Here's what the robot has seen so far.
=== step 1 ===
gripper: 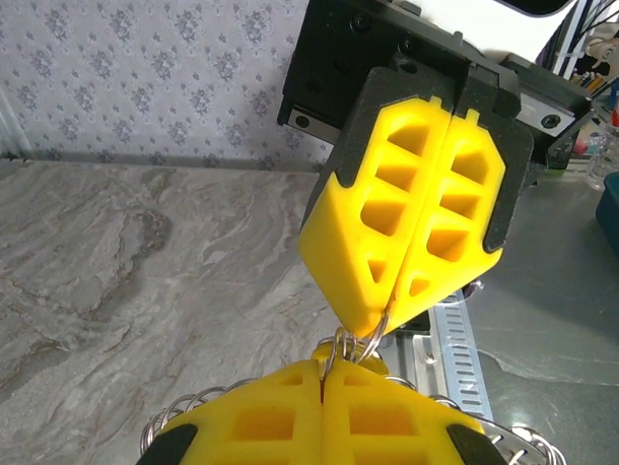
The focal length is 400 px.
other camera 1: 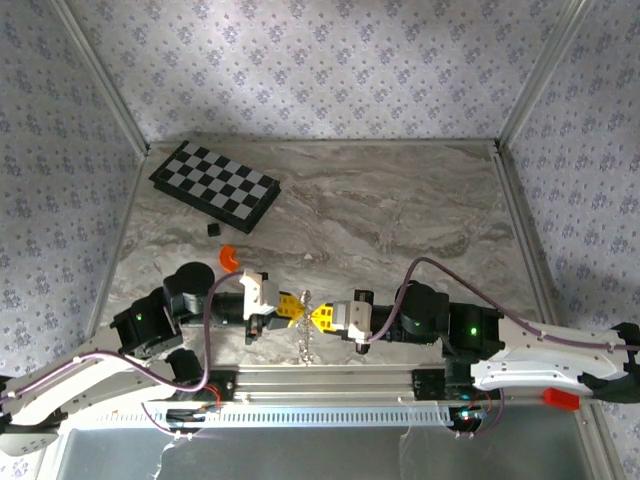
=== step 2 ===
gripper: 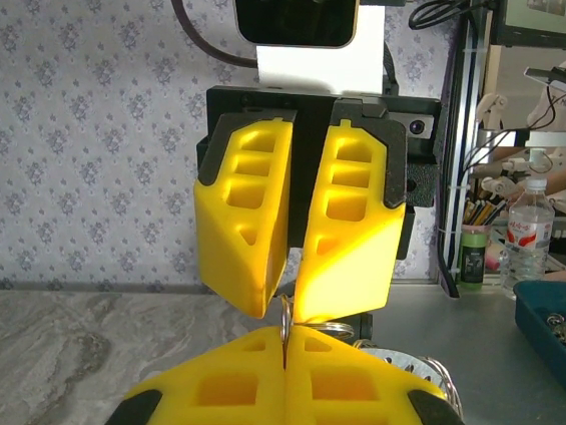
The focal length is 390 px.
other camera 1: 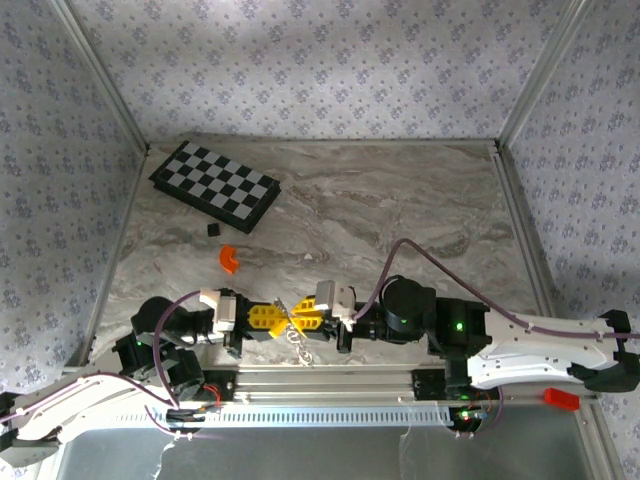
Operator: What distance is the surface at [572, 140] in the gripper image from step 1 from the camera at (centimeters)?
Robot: 67.7
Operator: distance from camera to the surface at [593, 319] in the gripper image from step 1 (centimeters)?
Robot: 46.6
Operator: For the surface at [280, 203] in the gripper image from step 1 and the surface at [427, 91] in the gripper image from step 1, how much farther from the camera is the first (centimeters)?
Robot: 54.4
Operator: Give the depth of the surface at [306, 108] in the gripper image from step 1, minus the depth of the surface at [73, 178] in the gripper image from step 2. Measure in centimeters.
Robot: -64.0
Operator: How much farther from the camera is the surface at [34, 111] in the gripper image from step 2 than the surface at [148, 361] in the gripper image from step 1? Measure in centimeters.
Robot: 32.6
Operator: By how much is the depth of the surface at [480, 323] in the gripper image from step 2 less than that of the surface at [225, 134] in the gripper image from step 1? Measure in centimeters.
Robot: 11.5
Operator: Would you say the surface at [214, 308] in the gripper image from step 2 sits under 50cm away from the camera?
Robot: nope
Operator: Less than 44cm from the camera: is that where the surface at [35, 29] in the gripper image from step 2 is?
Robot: nope
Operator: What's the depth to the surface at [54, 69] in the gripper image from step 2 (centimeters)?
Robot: 73.3
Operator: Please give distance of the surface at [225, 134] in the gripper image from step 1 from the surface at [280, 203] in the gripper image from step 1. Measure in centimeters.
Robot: 22.8
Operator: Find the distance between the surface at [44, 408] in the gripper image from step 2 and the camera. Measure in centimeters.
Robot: 49.5
